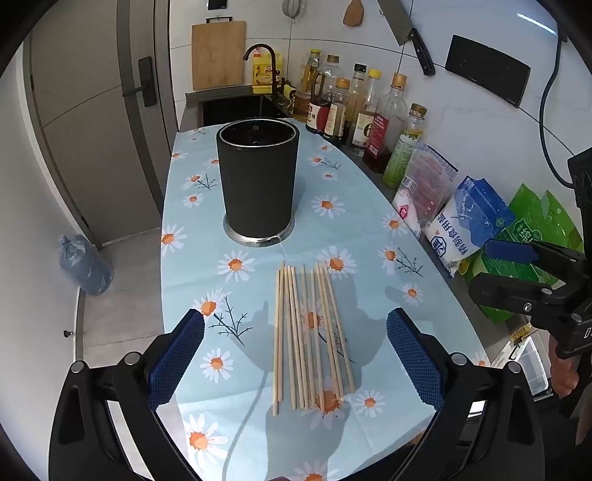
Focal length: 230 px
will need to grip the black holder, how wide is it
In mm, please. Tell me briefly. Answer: roughly 101 millimeters
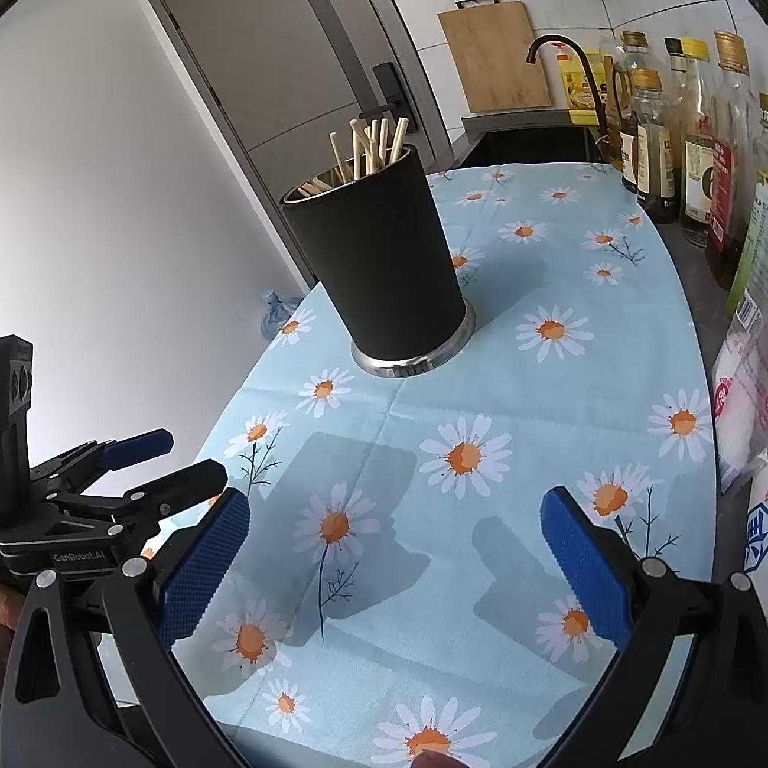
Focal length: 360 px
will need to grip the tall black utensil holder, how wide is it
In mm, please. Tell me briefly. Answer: roughly 99 millimeters
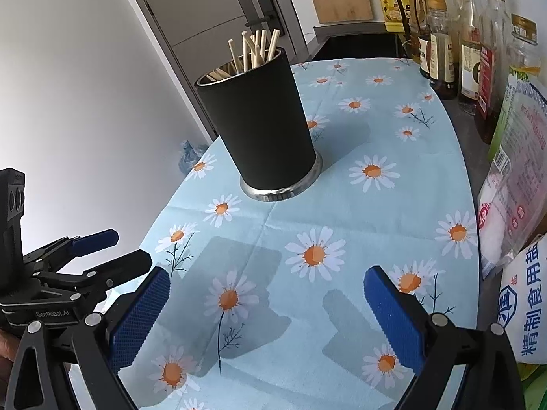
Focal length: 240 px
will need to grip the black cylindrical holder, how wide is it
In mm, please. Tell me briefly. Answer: roughly 98 millimeters
